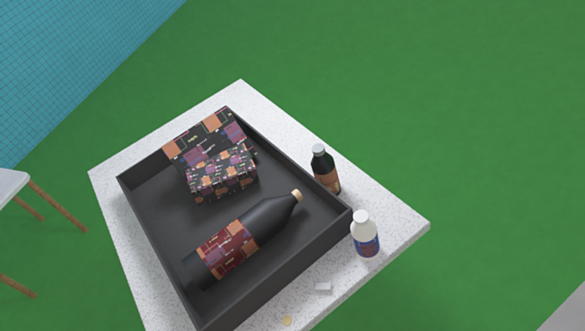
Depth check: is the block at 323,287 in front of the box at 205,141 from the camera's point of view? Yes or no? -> yes
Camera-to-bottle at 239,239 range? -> 84.1 centimeters
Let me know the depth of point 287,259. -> 78.4 centimeters
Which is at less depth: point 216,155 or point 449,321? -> point 216,155
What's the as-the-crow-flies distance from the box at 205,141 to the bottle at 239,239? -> 32.6 centimeters
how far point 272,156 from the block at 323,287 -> 44.1 centimeters
